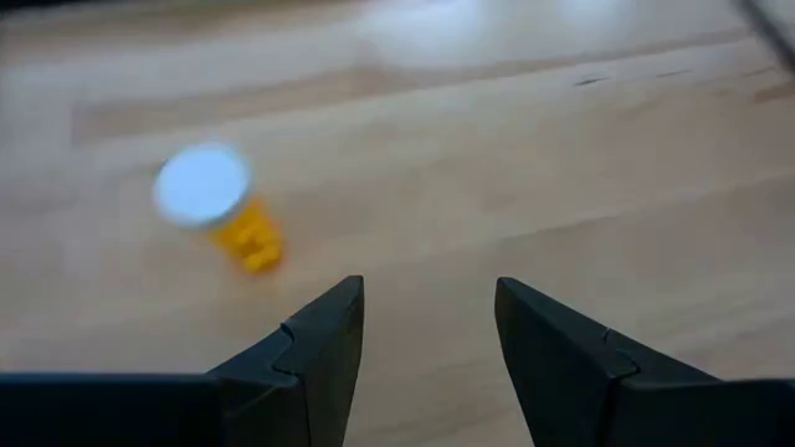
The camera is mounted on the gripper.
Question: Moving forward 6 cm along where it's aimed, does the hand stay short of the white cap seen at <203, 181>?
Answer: No

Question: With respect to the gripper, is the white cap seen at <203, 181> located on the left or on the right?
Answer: The side of the gripper that the white cap seen at <203, 181> is on is the left.

